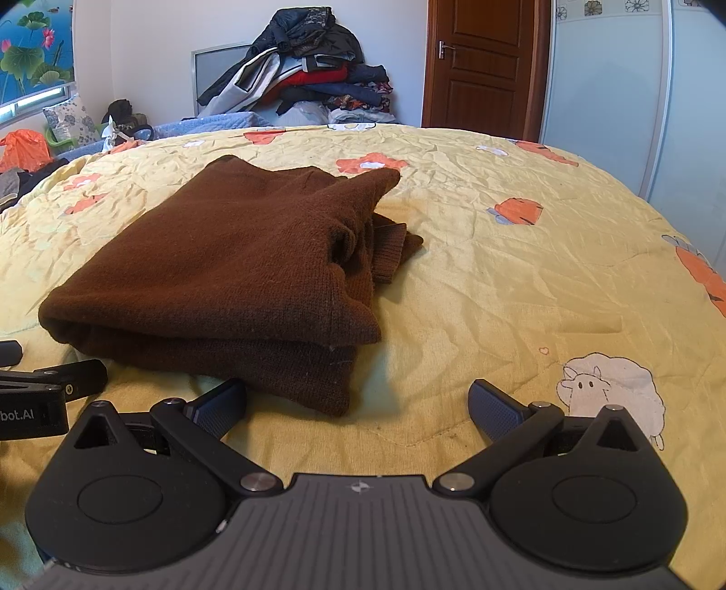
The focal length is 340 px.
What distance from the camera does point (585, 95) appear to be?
33.25 inches

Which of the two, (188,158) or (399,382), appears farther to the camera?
(188,158)

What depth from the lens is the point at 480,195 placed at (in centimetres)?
35.2

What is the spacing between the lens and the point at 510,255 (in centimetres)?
24.9

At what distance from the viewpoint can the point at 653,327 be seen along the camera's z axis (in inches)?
7.18

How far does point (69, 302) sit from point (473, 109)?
2.649 metres

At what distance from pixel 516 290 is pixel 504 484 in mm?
183

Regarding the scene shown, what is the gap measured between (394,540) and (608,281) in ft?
0.904

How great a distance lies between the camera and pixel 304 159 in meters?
0.455

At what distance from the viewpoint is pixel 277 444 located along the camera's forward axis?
0.130 meters

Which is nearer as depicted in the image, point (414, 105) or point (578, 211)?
point (578, 211)

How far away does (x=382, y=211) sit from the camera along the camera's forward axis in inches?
12.12

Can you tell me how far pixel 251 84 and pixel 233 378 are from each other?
1965 millimetres

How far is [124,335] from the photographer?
0.152 m

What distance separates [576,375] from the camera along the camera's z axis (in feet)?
0.512

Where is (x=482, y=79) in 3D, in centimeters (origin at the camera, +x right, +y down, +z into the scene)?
(88.9, -166.4, 197.0)

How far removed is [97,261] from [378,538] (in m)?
0.223

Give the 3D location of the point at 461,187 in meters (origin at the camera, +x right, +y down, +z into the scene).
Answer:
(0.117, -0.139, 0.368)

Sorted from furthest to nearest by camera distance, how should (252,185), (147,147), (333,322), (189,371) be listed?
(147,147) > (252,185) > (189,371) > (333,322)

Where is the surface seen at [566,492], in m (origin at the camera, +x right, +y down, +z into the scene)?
(0.039, 0.035, 0.049)

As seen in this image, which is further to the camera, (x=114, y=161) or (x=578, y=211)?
(x=114, y=161)

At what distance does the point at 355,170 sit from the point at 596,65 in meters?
1.089

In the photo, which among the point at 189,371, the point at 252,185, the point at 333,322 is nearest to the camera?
the point at 333,322
